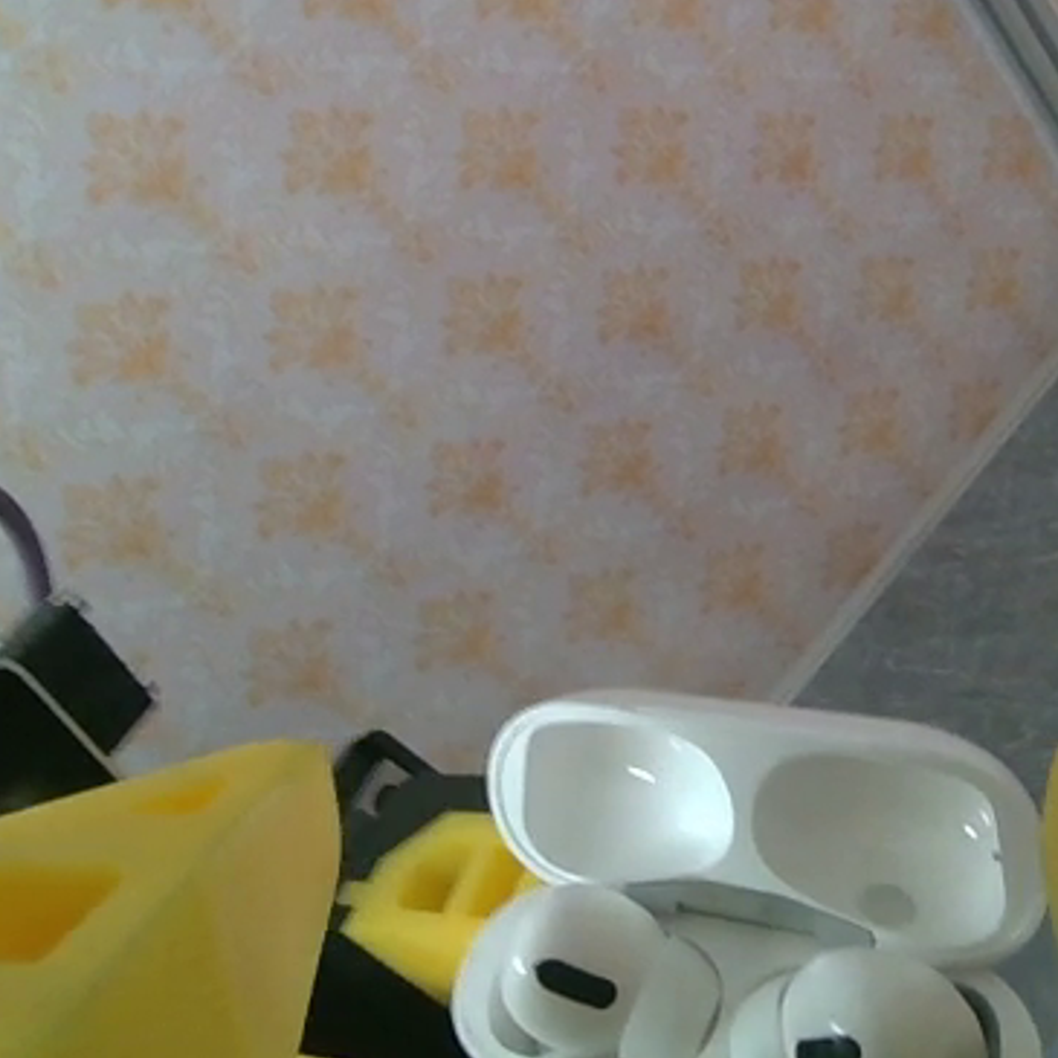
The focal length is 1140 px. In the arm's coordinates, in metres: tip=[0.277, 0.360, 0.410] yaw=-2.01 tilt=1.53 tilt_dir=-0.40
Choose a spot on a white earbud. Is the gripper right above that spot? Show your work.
White earbud: at (595, 981)
Spot straight below the gripper: (855, 942)
Error right in the image: about -0.025 m
Error up in the image: about 0.002 m
Image right, in the arm's axes = (cos(yaw), sin(yaw)) = (cos(-2.01), sin(-2.01)) = (-0.425, -0.905)
Image up, in the arm's axes = (-sin(yaw), cos(yaw)) = (0.905, -0.425)
Move = error right * image right + error up * image up = -0.025 * (-0.425, -0.905) + 0.002 * (0.905, -0.425) = (0.012, 0.022) m
Target = tip + move = (0.277, 0.360) + (0.012, 0.022) = (0.289, 0.382) m
Length of the move = sqrt(0.012^2 + 0.022^2) = 0.025 m
Lined up (within 0.02 m)? 0.025 >= 0.02, so no
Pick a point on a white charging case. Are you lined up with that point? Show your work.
White charging case: at (781, 836)
Spot straight below the gripper: (855, 942)
Error right in the image: about -0.006 m
Error up in the image: about 0.013 m
Image right, in the arm's axes = (cos(yaw), sin(yaw)) = (cos(-2.01), sin(-2.01)) = (-0.425, -0.905)
Image up, in the arm's axes = (-sin(yaw), cos(yaw)) = (0.905, -0.425)
Move = error right * image right + error up * image up = -0.006 * (-0.425, -0.905) + 0.013 * (0.905, -0.425) = (0.014, 0.000) m
Target = tip + move = (0.277, 0.360) + (0.014, 0.000) = (0.291, 0.360) m
Length of the move = sqrt(0.014^2 + 0.000^2) = 0.014 m
Lined up (within 0.02 m)? 0.014 < 0.02, so yes
